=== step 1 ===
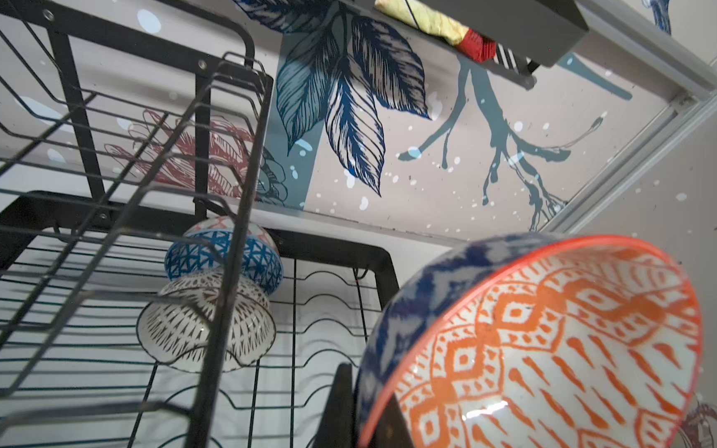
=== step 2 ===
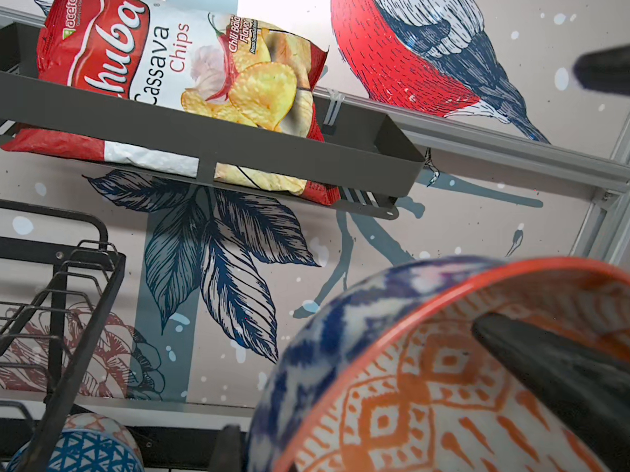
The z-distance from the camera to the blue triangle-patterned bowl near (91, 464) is 26.4 cm.
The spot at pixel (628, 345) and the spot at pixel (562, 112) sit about 55.6 cm from each other.
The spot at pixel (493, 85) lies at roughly 54.2 cm from the camera.
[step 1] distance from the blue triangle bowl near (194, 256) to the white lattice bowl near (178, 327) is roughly 7.6 cm
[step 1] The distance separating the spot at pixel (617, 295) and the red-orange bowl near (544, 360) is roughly 3.9 cm.
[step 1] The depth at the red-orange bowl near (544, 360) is 12.4 cm.
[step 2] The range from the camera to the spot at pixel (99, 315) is 20.1 cm.
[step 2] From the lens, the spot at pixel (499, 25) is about 52.1 cm away.
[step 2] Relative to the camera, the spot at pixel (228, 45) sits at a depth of 32.3 cm.
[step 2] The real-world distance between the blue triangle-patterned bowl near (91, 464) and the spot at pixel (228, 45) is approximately 35.5 cm.
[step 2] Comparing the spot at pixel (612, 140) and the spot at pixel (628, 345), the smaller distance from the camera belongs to the spot at pixel (628, 345).
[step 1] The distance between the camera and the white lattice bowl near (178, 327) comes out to 28.3 cm.
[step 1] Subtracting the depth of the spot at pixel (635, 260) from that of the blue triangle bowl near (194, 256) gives 17.0 cm.
